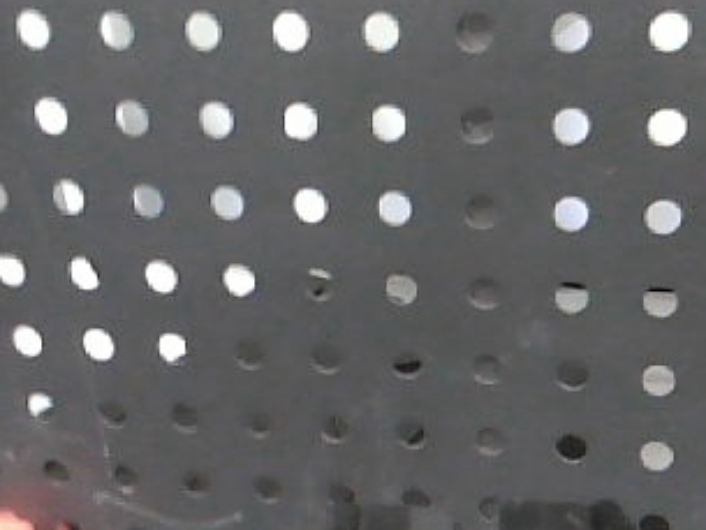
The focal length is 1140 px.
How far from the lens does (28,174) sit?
0.23 metres

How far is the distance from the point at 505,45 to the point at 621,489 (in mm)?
87

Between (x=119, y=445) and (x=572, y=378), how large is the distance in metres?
0.10

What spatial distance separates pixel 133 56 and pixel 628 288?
9.8 centimetres

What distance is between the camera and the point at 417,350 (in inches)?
8.55

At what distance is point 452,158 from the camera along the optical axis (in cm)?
20.1

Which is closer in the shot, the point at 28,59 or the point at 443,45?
the point at 443,45

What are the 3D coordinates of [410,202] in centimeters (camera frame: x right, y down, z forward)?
(1.0, -1.1, 20.6)

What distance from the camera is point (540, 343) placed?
20.9 centimetres

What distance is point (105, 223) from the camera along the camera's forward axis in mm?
227

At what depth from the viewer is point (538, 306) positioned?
20.6 cm

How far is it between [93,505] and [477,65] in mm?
133

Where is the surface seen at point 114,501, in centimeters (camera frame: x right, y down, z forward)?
(-5.1, 5.1, 25.5)

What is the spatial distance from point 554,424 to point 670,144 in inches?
2.32

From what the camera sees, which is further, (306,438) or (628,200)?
(306,438)

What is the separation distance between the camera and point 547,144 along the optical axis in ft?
0.64

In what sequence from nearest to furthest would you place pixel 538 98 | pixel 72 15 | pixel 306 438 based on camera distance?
pixel 538 98 → pixel 72 15 → pixel 306 438

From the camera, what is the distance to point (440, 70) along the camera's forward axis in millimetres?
195

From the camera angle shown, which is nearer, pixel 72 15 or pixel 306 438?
pixel 72 15

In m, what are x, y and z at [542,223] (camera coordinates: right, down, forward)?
(0.033, -0.007, 0.200)

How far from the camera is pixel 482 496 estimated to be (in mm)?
225

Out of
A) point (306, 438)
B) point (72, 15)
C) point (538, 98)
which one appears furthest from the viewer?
point (306, 438)

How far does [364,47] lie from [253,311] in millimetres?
58
